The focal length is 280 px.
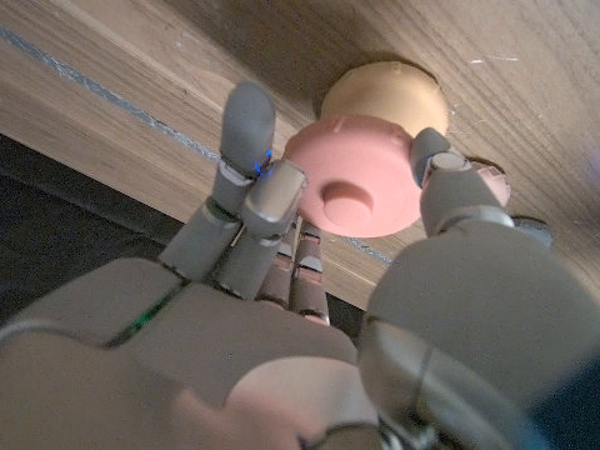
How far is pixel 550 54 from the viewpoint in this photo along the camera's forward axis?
0.157m

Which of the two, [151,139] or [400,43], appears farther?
[151,139]

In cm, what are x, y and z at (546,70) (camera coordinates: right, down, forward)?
(14.1, -8.1, 16.4)

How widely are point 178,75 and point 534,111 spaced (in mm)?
267

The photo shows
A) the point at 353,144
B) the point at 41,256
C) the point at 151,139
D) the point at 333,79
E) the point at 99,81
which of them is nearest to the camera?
the point at 353,144

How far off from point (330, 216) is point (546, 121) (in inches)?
6.45

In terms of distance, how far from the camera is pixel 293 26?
182mm

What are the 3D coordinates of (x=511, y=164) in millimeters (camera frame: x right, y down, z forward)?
(168, -44, 224)

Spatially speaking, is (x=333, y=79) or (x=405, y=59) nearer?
(x=405, y=59)

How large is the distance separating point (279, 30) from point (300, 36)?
0.015m

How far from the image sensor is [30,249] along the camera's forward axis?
0.414 m

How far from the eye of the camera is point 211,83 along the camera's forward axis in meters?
0.237

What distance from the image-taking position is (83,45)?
0.791 ft

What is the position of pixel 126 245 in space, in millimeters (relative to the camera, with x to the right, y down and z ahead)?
(-300, 34, 479)

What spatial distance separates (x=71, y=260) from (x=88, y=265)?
0.074ft

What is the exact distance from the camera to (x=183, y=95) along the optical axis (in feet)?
0.847

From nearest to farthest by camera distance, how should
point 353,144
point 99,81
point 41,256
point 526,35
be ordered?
point 353,144
point 526,35
point 99,81
point 41,256

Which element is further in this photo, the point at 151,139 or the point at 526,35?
the point at 151,139

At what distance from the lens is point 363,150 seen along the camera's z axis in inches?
4.98

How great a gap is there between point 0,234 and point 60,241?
0.069 metres

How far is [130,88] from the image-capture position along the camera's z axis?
0.268 metres

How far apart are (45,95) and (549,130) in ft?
1.567

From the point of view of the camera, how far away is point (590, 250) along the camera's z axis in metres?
0.284
